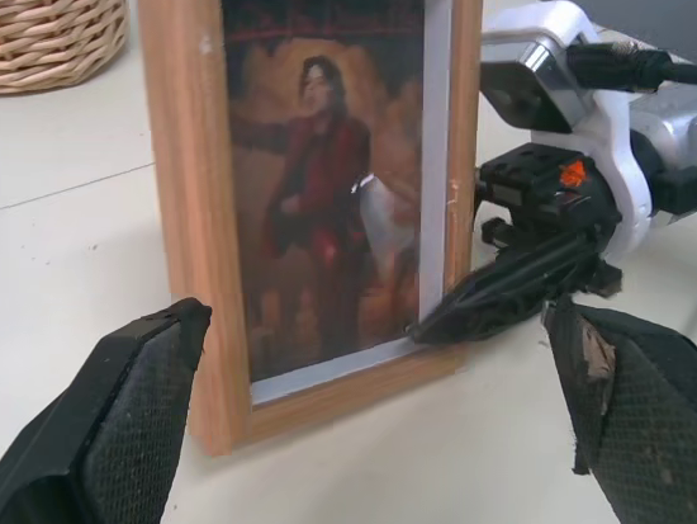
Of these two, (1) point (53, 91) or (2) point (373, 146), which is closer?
(2) point (373, 146)

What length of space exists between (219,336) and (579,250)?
144 millimetres

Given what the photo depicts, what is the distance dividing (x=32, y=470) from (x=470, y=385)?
7.71 inches

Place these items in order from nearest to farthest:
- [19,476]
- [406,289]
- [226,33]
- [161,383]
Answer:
1. [19,476]
2. [161,383]
3. [226,33]
4. [406,289]

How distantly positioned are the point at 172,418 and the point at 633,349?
7.4 centimetres

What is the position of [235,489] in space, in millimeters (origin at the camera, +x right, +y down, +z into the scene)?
(-42, 83, 179)

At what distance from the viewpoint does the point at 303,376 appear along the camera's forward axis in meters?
0.178

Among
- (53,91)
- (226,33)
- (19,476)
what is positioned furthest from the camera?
(53,91)

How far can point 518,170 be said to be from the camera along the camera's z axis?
0.712ft

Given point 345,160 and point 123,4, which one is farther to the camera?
point 123,4

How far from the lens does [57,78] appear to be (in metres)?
0.344

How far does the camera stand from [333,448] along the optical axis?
0.198m

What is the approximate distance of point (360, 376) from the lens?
0.187m

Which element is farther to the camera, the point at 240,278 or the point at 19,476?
the point at 240,278

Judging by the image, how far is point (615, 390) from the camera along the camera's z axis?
0.078m

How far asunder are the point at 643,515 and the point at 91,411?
3.07 inches

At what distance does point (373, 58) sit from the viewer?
16.2cm

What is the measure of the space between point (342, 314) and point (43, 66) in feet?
0.975

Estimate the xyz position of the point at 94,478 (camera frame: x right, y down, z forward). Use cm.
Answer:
(-3.0, 2.6, 5.8)

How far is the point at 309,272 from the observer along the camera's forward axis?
16.8cm

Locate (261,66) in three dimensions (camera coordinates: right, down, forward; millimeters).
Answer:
(-25, -55, 142)

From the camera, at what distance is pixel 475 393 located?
0.730 ft

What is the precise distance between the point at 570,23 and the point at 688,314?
0.599 feet
